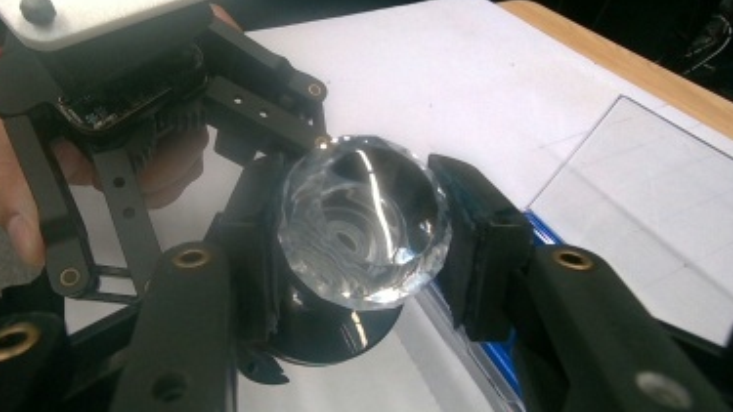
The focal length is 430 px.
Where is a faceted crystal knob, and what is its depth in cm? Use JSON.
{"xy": [364, 231], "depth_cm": 8.3}
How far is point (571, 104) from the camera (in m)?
0.376
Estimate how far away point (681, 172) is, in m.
0.214
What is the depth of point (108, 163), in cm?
12.9
